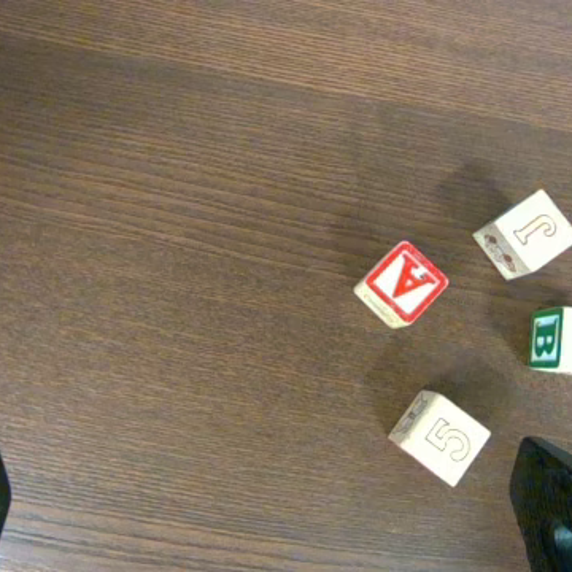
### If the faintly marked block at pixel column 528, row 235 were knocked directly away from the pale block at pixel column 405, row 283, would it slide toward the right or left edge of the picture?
right

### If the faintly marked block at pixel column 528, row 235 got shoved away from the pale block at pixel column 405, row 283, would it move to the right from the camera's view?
yes

